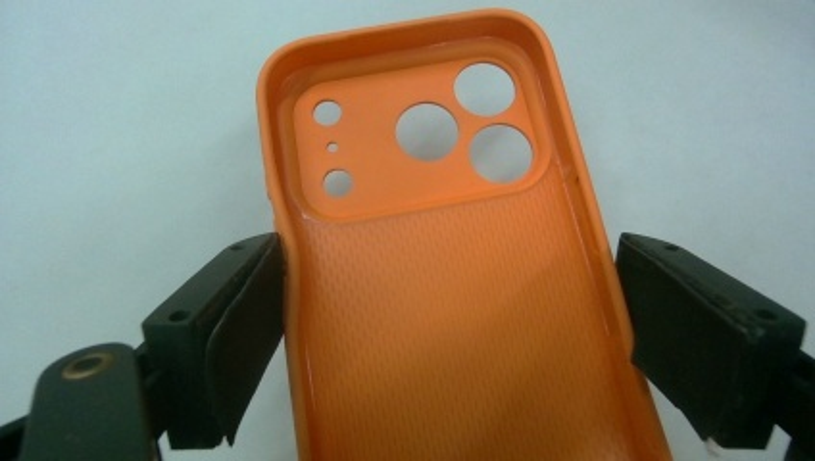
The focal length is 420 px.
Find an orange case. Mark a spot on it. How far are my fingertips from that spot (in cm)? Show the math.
Where the fingertips would meet: at (443, 258), depth ≈ 11.4 cm
Orange case: at (460, 331), depth ≈ 9.0 cm
Ahead = object depth − fingertip depth = 9.0 − 11.4 = -2.4 cm
Right of the fingertips ≈ 0.2 cm
Down from the fingertips ≈ 1.4 cm
Straight-line distance = √(ahead² + right² + down²) = √((-2.4)² + 0.2² + 1.4²) = 2.8 cm
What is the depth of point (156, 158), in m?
0.161
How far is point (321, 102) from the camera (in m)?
0.105
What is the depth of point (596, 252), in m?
0.088
